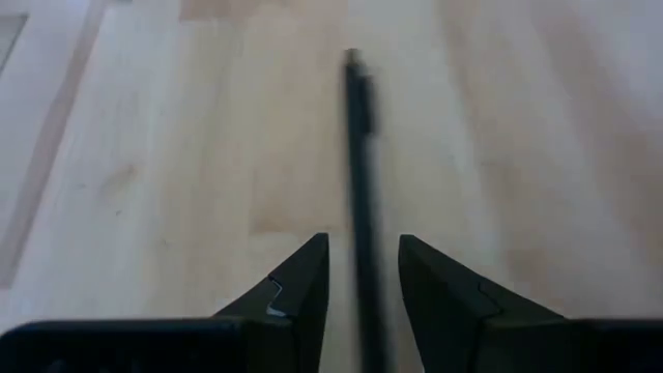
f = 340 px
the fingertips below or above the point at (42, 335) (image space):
Above.
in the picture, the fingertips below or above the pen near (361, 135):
Below.
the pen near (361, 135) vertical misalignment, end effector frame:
3 cm up.
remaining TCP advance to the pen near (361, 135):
6 cm.
